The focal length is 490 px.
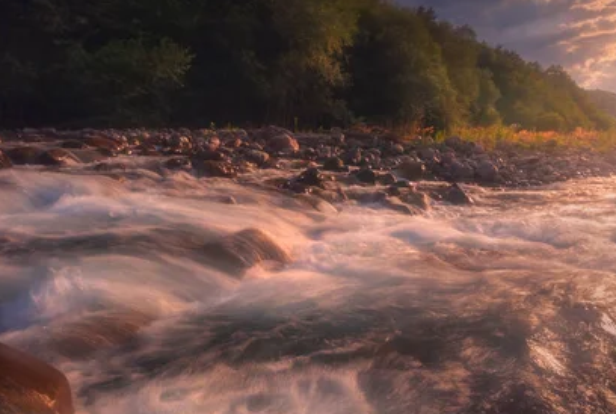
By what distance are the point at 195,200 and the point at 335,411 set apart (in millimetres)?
4512

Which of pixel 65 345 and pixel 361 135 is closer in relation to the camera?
pixel 65 345

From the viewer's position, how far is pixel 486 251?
5.13 m

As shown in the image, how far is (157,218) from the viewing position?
539 centimetres

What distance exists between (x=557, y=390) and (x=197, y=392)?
1.82 meters

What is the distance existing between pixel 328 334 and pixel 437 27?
2781 centimetres

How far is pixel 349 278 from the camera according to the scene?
433 cm

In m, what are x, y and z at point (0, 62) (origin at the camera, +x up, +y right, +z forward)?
(3.97, -8.42, 14.63)

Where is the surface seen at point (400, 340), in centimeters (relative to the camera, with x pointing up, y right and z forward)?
(-84, 59, 305)

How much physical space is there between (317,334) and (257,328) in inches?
15.8

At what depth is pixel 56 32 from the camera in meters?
15.2

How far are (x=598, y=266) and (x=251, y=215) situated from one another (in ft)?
12.2

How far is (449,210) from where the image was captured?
7015 millimetres

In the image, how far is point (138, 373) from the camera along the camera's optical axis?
8.73ft

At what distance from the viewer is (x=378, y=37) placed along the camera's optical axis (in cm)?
2005

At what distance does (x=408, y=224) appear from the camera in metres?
6.05

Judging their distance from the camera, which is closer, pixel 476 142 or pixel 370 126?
pixel 476 142

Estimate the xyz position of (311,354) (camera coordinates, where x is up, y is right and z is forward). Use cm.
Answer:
(-87, 3, 291)

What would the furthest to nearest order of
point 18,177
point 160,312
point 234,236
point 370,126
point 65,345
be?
1. point 370,126
2. point 18,177
3. point 234,236
4. point 160,312
5. point 65,345

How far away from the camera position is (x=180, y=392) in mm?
2523

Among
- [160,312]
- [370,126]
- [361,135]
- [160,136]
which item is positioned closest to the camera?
[160,312]

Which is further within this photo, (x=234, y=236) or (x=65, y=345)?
(x=234, y=236)

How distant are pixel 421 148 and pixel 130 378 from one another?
1099 cm
